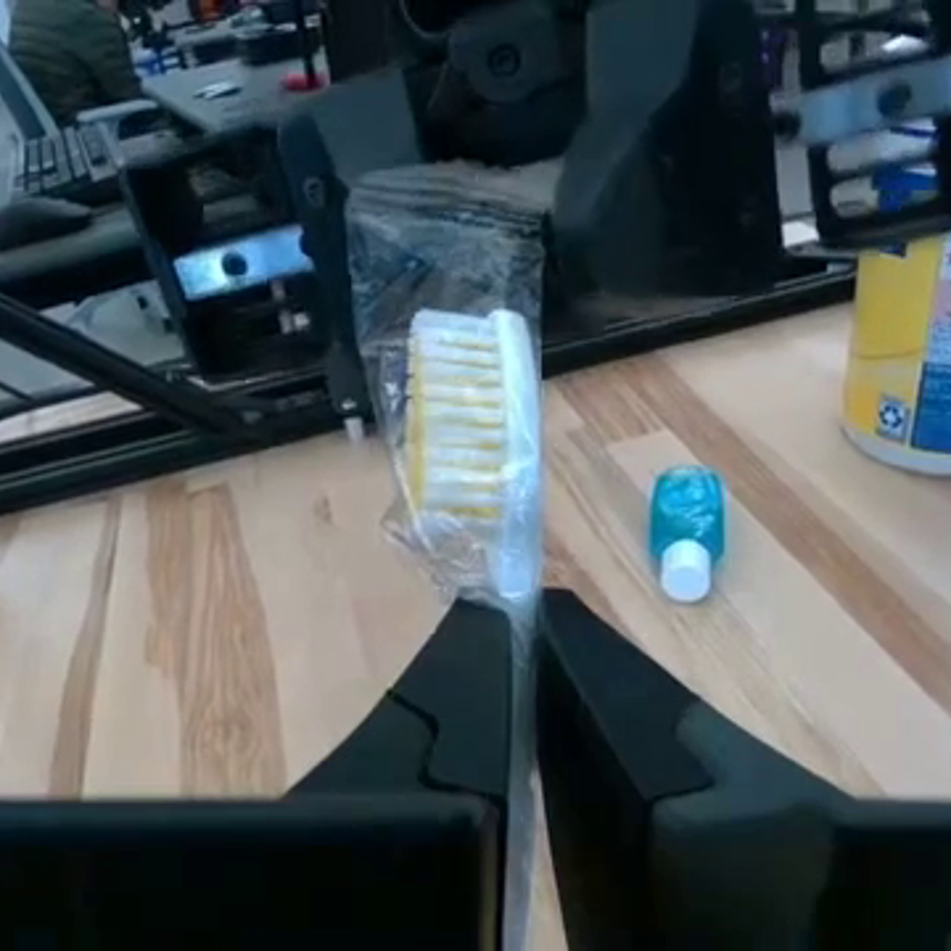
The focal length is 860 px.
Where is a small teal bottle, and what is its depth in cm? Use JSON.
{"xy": [685, 532], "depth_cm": 43.1}
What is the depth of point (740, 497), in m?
0.478
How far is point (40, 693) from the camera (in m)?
0.433
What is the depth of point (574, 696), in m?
0.076
